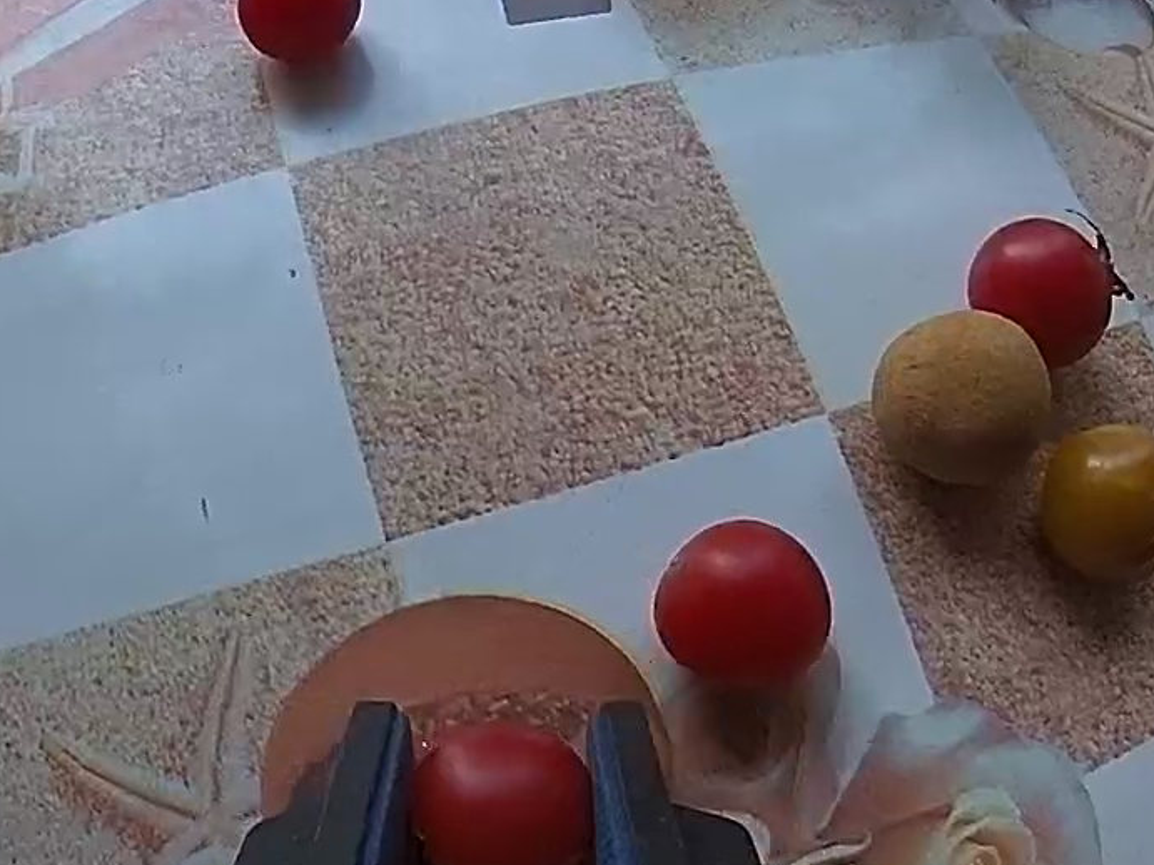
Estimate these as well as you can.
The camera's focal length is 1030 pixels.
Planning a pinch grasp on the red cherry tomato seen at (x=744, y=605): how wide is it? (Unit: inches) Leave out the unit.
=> 0.9
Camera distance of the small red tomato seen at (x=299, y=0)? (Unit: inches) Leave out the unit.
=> 5.9
